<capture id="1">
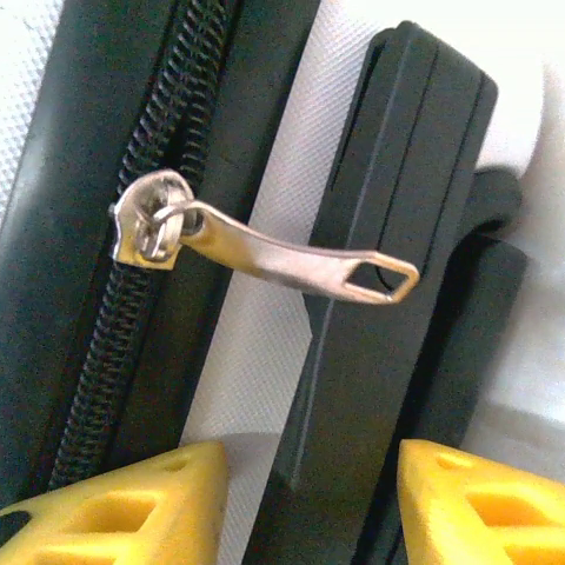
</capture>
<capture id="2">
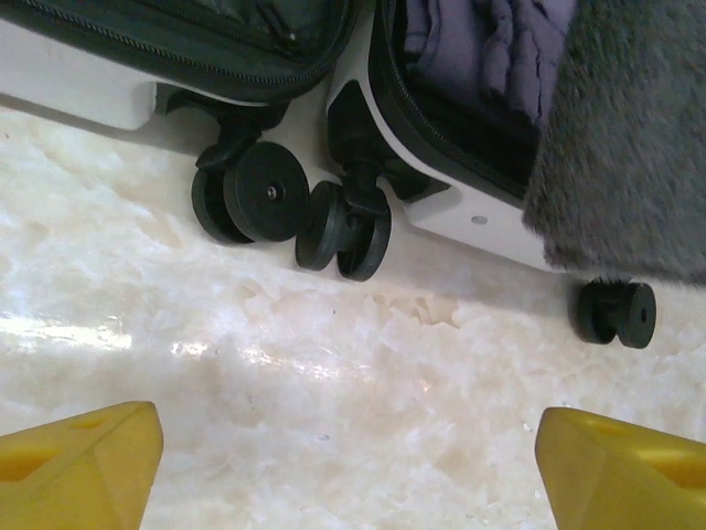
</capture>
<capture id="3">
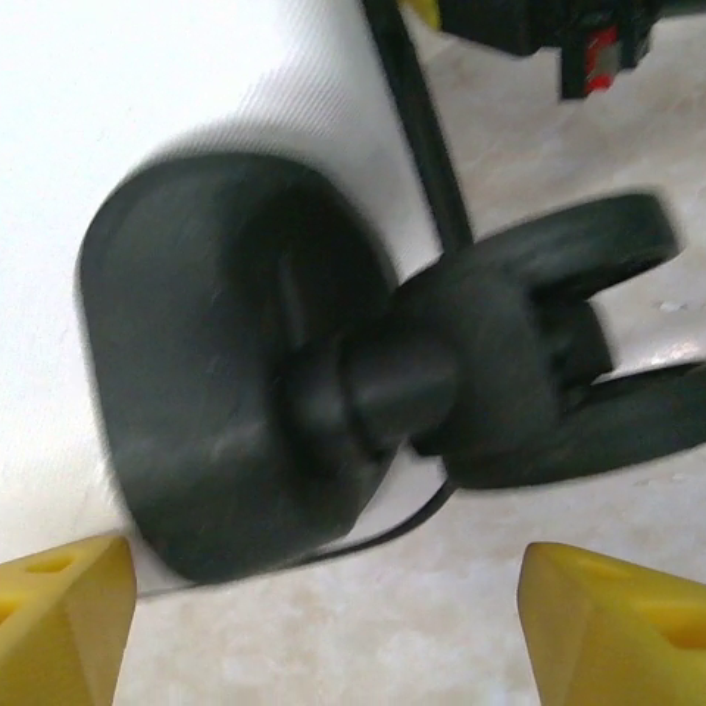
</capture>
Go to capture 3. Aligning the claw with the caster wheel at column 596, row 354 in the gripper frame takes 4 cm right and 3 cm up.
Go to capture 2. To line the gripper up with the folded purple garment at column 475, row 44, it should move 8 cm right and 8 cm up.
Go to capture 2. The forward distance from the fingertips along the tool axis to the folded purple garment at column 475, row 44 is 24 cm.
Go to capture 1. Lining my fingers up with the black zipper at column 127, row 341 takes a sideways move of 3 cm left.
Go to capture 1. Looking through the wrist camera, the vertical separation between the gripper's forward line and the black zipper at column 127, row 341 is 3 cm up.
